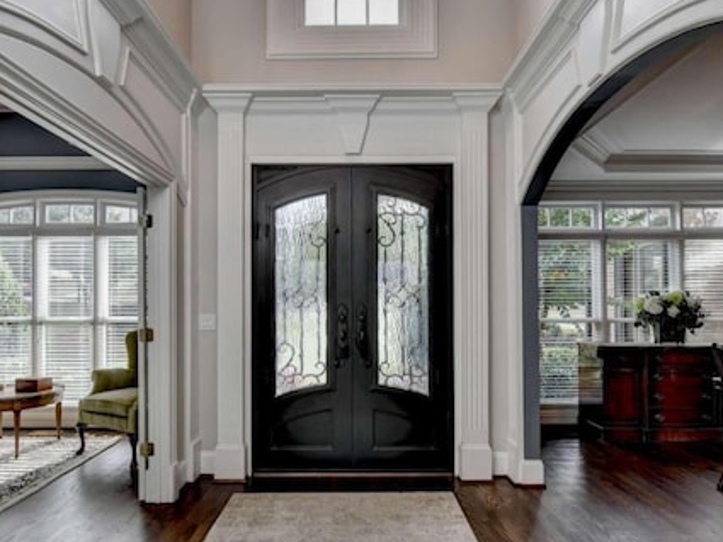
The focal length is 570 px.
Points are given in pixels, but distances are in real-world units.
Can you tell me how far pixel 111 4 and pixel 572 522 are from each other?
12.3ft

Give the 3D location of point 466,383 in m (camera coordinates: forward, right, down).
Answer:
(4.19, 0.77, 0.83)

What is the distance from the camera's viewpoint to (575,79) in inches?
125

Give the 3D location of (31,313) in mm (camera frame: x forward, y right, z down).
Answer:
(6015, -3657, 473)

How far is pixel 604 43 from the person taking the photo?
110 inches

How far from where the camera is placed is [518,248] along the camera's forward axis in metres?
4.16

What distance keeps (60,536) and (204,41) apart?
3517mm

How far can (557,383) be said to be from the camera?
20.3 ft

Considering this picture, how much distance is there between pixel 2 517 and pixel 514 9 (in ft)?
16.1

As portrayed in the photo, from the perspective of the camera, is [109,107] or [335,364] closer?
[109,107]

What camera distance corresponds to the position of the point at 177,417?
3.76 m

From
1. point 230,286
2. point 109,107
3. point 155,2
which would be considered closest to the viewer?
point 109,107

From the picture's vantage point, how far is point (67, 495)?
3.61 meters

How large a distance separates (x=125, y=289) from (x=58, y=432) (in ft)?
5.40

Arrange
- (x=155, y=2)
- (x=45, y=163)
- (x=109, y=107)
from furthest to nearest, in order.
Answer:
1. (x=45, y=163)
2. (x=155, y=2)
3. (x=109, y=107)

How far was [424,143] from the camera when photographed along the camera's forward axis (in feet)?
14.2

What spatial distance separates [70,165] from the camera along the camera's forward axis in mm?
5874

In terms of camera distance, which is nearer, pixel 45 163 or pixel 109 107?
pixel 109 107

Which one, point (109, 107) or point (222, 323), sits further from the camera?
point (222, 323)

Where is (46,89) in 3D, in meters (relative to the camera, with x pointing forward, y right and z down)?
(2.17, -1.23, -0.71)

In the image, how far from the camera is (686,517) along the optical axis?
3435mm

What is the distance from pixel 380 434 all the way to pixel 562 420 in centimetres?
269

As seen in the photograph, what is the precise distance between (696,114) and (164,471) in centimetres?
493
